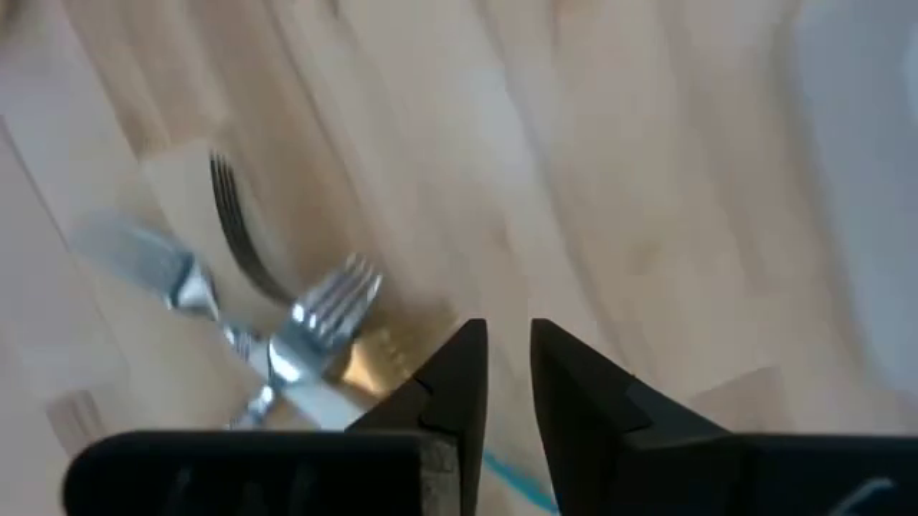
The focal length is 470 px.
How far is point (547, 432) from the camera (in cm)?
9.0
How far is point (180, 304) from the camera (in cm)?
19.9
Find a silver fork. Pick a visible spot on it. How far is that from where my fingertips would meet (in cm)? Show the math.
Where the fingertips would meet: at (513, 340), depth ~ 10.9 cm
Silver fork: at (313, 337), depth ~ 18.6 cm
Forward = object depth - fingertip depth = 18.6 - 10.9 = 7.7 cm
Right of the fingertips ~ -7.2 cm
Down from the fingertips ~ 1.2 cm
Distance = sqrt(forward**2 + right**2 + down**2) = sqrt(7.7**2 + (-7.2)**2 + 1.2**2) = 10.6 cm
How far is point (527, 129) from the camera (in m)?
0.192
